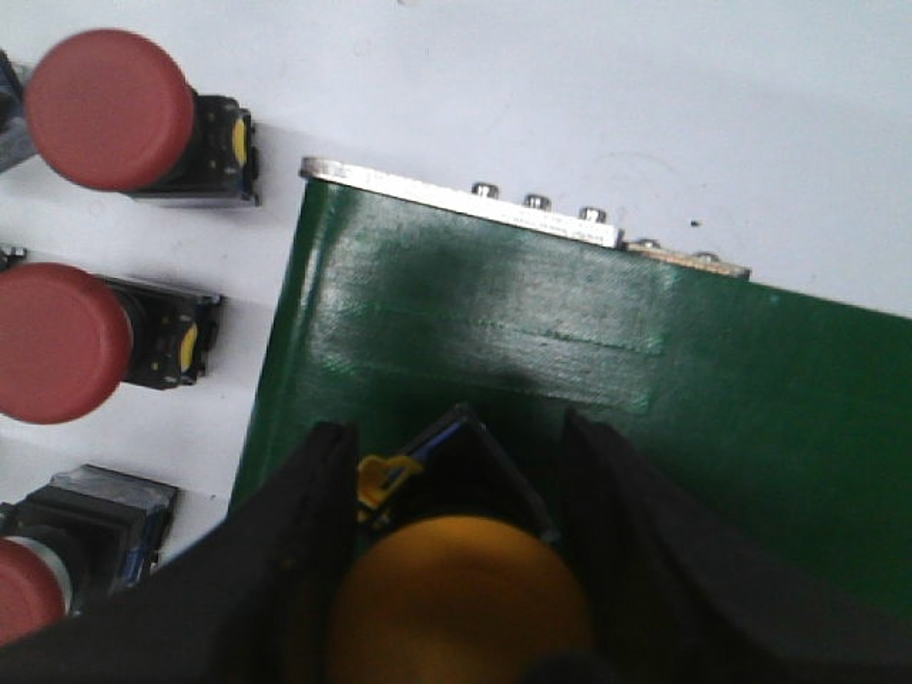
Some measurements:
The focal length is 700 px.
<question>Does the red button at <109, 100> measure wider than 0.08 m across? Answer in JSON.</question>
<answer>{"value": false}</answer>
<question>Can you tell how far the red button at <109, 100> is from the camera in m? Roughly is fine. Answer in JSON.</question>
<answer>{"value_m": 0.16}</answer>
